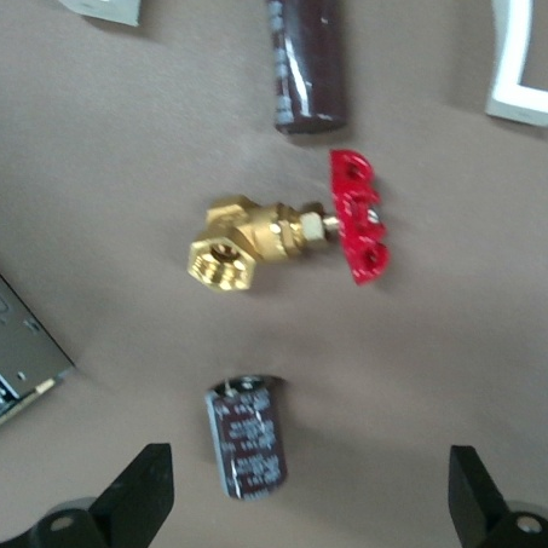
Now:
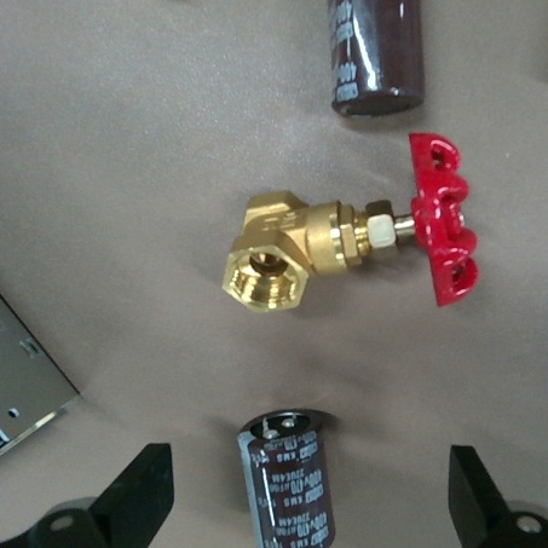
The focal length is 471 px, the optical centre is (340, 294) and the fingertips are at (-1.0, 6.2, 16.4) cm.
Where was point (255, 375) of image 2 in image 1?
[221, 347]
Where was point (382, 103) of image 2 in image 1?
[314, 125]
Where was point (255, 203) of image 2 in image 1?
[215, 205]
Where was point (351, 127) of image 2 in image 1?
[294, 143]
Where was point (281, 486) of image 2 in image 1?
[239, 433]
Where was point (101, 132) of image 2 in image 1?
[90, 148]
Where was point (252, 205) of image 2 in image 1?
[212, 206]
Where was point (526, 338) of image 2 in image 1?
[441, 313]
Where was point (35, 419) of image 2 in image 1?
[39, 382]
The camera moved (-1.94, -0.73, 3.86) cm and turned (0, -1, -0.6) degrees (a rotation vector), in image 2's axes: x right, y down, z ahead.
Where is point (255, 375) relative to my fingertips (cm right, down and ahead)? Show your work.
In image 1: (221, 347)
Lens distortion: small
Corrected for the turn = (221, 347) rotated by (0, 1, 0.6) degrees = (229, 346)
Disparity in y = 346 - 375 = -29 px
Pixels from centre = 346 - 294 = 52 px
Depth = (focal length * move down - pixels from centre * move ahead) / disparity = (471 * (-0.73) - 52 * 3.86) / (-29) = (-343.83 - 200.72) / (-29) = -544.55 / (-29) = 18.8 cm
Right of the camera = (x - centre x) * depth / focal length = (255 - 340) * 18.8 / 471 = -3.4 cm
Down from the camera = (y - centre y) * depth / focal length = (375 - 294) * 18.8 / 471 = 3.2 cm
From the fingertips = (right, down, depth) - fingertips = (-3.4, 3.2, 18.8) - (-1.0, 6.2, 16.4) = (-2.4, -3.0, 2.4) cm
If I closed now, would that point be between the fingertips? no
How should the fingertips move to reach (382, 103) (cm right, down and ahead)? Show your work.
In image 1: (314, 125)
Lens distortion: small
Corrected for the turn = (314, 125) rotated by (0, 1, 0.6) degrees = (324, 125)
Disparity in x = 324 - 382 = -58 px
Pixels from centre = 324 - 340 = -16 px
Depth = (focal length * move right - pixels from centre * move ahead) / disparity = (471 * (-1.94) - (-16) * 3.86) / (-58) = (-913.74 - (-61.76)) / (-58) = -851.98 / (-58) = 14.7 cm
Right of the camera = (x - centre x) * depth / focal length = (382 - 340) * 14.7 / 471 = 1.3 cm
Down from the camera = (y - centre y) * depth / focal length = (103 - 294) * 14.7 / 471 = -6.0 cm
From the fingertips = (right, down, depth) - fingertips = (1.3, -6.0, 14.7) - (-1.0, 6.2, 16.4) = (2.3, -12.2, -1.7) cm
If I closed now, would that point be between the fingertips? no
